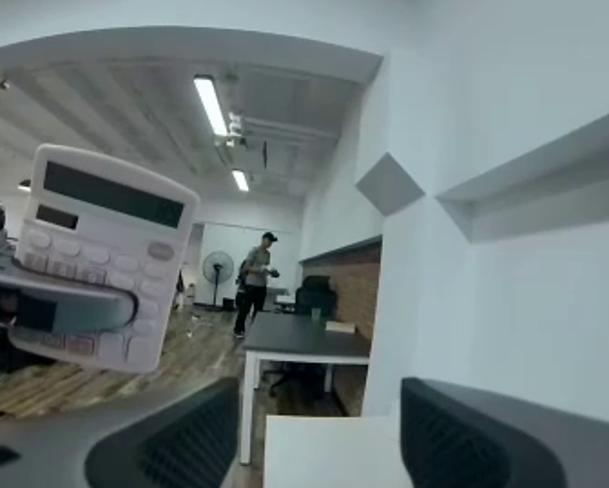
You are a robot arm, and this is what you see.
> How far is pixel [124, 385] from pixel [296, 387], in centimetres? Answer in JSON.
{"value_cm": 167}
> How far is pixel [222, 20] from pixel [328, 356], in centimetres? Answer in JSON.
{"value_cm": 177}
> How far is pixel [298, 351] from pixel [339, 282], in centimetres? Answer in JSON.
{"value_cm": 140}
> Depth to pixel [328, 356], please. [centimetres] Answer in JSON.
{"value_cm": 145}
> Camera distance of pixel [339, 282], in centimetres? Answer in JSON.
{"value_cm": 278}
